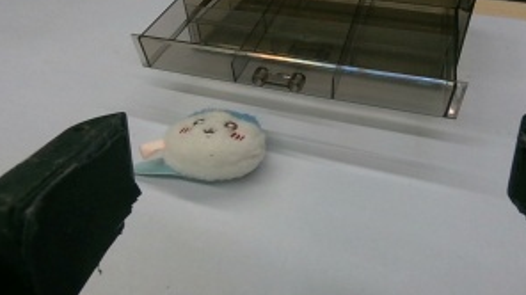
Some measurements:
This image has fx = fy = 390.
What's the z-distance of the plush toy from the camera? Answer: 229 mm
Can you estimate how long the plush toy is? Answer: 79 mm
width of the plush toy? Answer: 45 mm
